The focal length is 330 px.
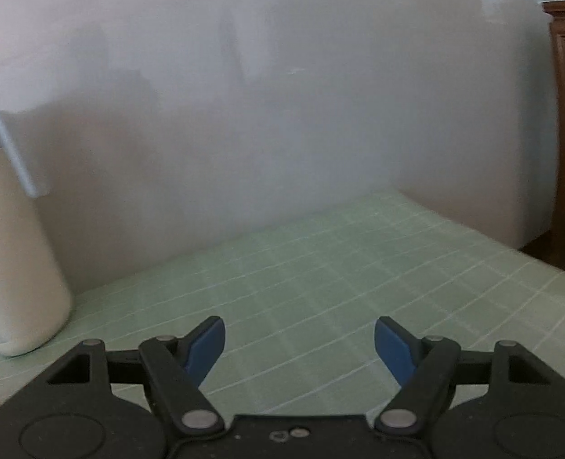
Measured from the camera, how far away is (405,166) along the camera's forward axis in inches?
19.77

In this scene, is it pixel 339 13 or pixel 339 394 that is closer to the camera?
pixel 339 394

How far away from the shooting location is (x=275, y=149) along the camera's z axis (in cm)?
43.1

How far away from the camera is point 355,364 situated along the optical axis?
0.653 feet

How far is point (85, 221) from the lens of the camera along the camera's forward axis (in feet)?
1.227

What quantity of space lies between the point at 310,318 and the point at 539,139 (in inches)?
29.74

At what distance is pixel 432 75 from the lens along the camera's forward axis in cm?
47.7

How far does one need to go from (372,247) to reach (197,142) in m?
0.240

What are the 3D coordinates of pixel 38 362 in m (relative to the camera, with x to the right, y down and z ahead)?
(-0.248, 0.128, 0.254)

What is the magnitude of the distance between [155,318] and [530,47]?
2.941 feet

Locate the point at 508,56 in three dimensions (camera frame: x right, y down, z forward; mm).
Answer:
(467, -372, 523)

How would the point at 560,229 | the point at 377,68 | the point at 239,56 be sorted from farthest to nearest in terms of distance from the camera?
the point at 560,229 → the point at 377,68 → the point at 239,56

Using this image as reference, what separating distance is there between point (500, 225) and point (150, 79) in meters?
0.713

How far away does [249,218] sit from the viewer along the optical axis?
1.462 ft

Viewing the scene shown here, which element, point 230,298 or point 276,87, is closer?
point 230,298

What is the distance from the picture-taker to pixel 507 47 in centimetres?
51.6

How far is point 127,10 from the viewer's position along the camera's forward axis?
31.8cm

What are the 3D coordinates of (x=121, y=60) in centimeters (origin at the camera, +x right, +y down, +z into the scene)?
(-19.6, -20.5, 33.7)

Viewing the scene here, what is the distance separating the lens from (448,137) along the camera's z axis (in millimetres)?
518

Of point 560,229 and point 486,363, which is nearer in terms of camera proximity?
point 486,363

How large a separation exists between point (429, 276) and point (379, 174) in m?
0.255

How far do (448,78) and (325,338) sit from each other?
496 mm

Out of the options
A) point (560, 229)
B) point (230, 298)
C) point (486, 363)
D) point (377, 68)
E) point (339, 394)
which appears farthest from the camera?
point (560, 229)
